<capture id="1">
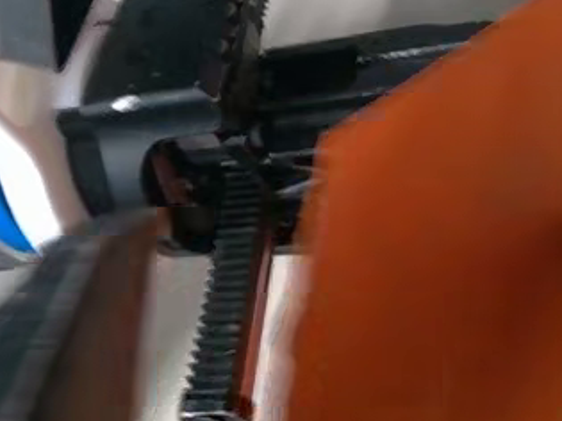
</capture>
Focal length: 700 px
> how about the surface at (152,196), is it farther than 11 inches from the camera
nope
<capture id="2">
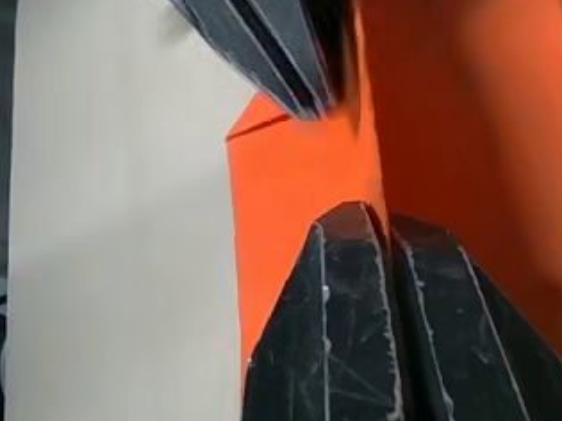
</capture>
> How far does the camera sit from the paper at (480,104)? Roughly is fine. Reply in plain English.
The paper at (480,104) appears at a camera distance of 4 inches.
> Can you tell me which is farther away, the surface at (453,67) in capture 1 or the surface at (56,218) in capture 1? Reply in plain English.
Looking at the surface at (453,67) in capture 1 and the surface at (56,218) in capture 1, the one further back is the surface at (56,218) in capture 1.
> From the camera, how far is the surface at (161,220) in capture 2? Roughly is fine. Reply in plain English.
Relative to the camera, the surface at (161,220) in capture 2 sits at a depth of 6 inches.
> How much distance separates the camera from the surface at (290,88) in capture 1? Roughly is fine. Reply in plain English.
The depth at the surface at (290,88) in capture 1 is 6 inches.
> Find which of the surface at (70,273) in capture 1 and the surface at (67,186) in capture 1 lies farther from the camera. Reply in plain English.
Of the pair the surface at (70,273) in capture 1 and the surface at (67,186) in capture 1, the one farther out is the surface at (67,186) in capture 1.
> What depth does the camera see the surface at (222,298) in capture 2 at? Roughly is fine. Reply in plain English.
From the lens, the surface at (222,298) in capture 2 is about 5 inches away.
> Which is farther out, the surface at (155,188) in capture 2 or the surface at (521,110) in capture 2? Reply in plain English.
Of the surface at (155,188) in capture 2 and the surface at (521,110) in capture 2, the camera is farther from the surface at (155,188) in capture 2.
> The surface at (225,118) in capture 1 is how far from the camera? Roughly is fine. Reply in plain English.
The surface at (225,118) in capture 1 appears at a camera distance of 5 inches.
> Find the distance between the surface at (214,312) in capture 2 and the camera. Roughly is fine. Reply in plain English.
The picture puts the surface at (214,312) in capture 2 at a depth of 5 inches.
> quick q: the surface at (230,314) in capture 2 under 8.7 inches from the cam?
yep
